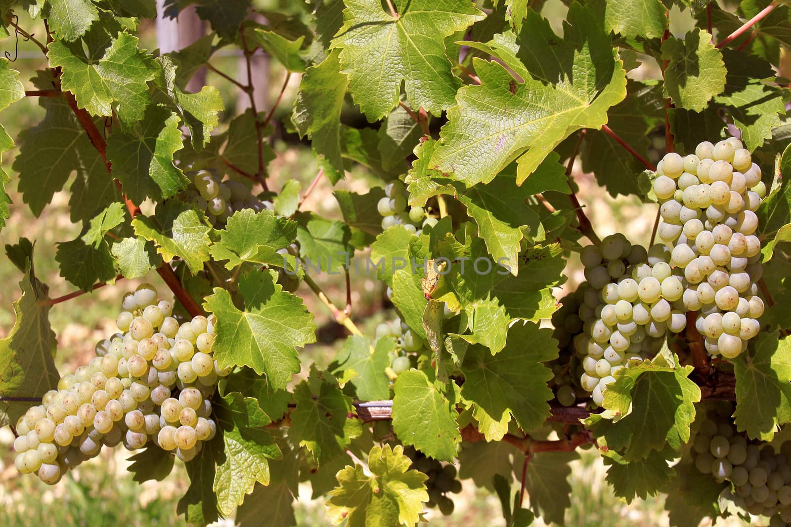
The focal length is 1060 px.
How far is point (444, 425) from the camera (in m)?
0.636
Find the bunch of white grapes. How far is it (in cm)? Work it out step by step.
Location: (715, 238)
Edges: (702, 142), (731, 357)
Apparent size = √((731 - 702)² + (357 - 142)²) = 217 px
Real size ≈ 12.2 cm
Depth = focal length × real size / apparent size = 1060 × 12.2 / 217 = 59.6 cm
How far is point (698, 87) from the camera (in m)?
0.601
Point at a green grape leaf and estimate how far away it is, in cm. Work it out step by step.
Location: (60, 161)
Edges: (36, 79), (89, 218)
Apparent size = √((89 - 36)² + (218 - 79)²) = 149 px
Real size ≈ 10.0 cm
Depth = focal length × real size / apparent size = 1060 × 10.0 / 149 = 71.1 cm
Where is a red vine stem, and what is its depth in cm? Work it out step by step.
Location: (131, 205)
Edges: (68, 92), (195, 316)
Apparent size = √((195 - 68)² + (316 - 92)²) = 257 px
Real size ≈ 16.0 cm
Depth = focal length × real size / apparent size = 1060 × 16.0 / 257 = 66.0 cm
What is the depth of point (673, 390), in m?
0.606
